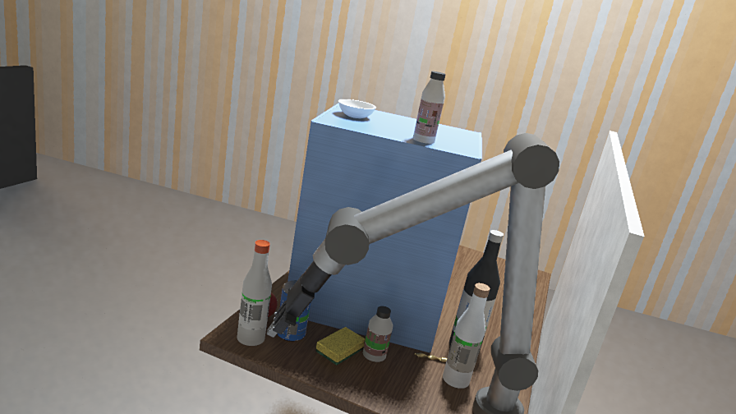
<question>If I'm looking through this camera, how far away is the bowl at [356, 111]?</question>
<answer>About 4.1 feet.</answer>
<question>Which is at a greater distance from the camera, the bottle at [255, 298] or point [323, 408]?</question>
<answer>Point [323, 408].</answer>
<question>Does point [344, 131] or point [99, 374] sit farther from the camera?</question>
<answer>Point [99, 374].</answer>
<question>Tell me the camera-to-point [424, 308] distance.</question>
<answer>About 4.1 feet.</answer>
